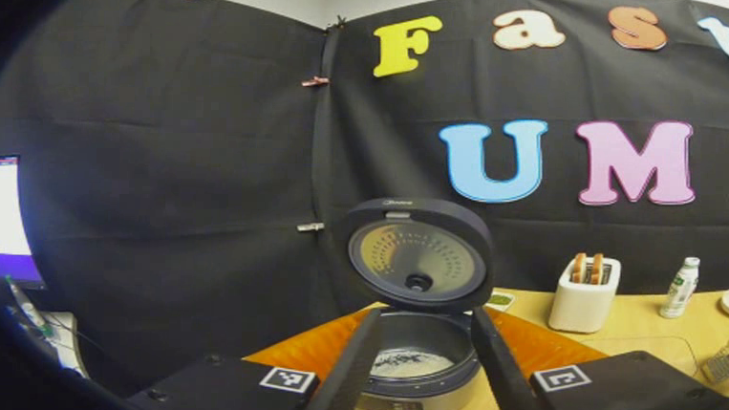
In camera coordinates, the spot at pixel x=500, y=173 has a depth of 0.851 m.
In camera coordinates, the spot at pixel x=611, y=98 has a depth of 0.609 m.
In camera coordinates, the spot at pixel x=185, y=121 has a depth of 0.868 m.
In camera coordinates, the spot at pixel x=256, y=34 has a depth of 0.988 m.
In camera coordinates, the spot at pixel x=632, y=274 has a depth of 0.629 m.
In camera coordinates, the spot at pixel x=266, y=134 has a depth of 1.105 m.
